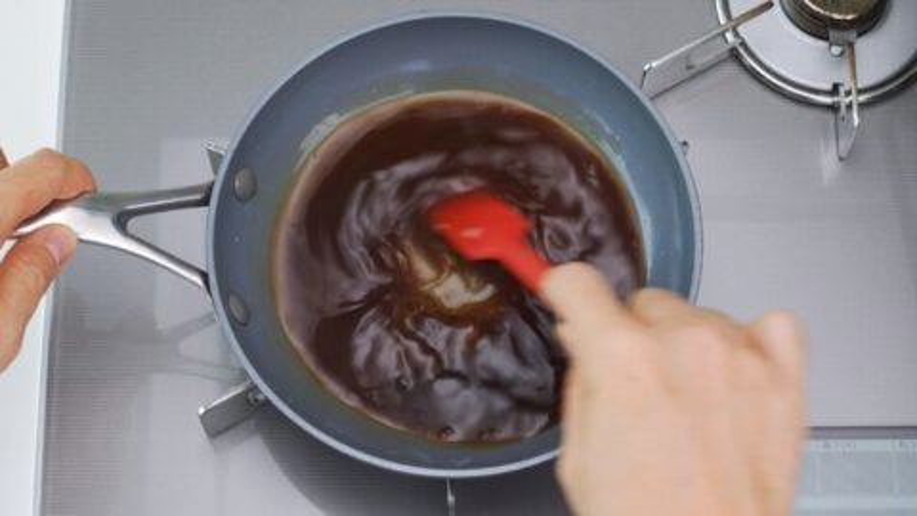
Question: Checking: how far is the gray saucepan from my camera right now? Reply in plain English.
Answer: 86.4 cm or so.

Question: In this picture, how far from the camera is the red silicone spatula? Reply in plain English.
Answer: I'd say 81.3 cm.

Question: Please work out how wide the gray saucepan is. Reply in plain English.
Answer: My estimate is 22.7 cm.

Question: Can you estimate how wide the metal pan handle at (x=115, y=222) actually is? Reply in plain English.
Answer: My estimate is 2.7 cm.

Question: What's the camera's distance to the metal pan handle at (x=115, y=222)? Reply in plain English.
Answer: The camera is 77.3 cm from the metal pan handle at (x=115, y=222).

